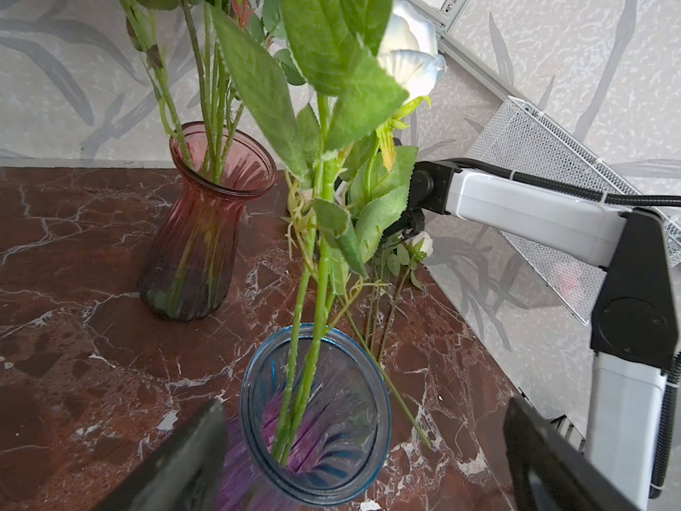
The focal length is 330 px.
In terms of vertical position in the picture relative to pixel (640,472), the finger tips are further up.
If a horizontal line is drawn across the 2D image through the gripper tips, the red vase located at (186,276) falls above it.
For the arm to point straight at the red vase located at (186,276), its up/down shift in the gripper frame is 130 millimetres down.
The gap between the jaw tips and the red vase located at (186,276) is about 349 millimetres.
